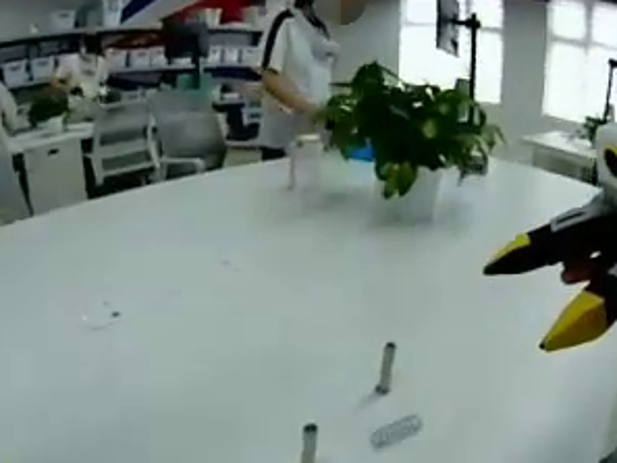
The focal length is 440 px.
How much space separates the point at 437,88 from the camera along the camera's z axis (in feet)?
2.824

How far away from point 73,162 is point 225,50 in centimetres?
398.5

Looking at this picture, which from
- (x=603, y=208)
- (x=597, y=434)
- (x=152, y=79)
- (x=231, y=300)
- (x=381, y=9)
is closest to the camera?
(x=603, y=208)

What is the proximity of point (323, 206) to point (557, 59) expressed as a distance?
5408 mm

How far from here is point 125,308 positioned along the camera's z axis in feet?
1.871

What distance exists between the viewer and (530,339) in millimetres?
534

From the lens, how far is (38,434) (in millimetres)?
334

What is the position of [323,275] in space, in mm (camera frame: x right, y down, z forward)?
(23, 68, 691)

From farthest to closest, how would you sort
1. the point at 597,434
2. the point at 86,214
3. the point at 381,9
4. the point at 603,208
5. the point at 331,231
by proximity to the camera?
1. the point at 381,9
2. the point at 86,214
3. the point at 331,231
4. the point at 597,434
5. the point at 603,208

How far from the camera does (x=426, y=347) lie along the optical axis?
0.514m

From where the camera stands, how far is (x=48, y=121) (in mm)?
3124

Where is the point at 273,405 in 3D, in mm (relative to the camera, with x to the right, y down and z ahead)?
(-34, 172, 409)

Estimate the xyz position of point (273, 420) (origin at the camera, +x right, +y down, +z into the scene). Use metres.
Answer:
(-0.032, 0.179, 0.390)

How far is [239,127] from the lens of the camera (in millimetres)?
6126

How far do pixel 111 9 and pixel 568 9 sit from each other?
237.08 inches

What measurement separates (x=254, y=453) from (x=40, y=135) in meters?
3.383

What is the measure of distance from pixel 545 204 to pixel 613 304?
116.7 cm

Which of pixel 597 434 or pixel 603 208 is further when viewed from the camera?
pixel 597 434

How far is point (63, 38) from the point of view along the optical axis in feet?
15.592

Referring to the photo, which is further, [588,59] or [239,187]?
[588,59]

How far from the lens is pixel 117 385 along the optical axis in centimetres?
42.0

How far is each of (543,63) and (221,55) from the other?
4.430m

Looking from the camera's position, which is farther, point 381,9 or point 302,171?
point 381,9
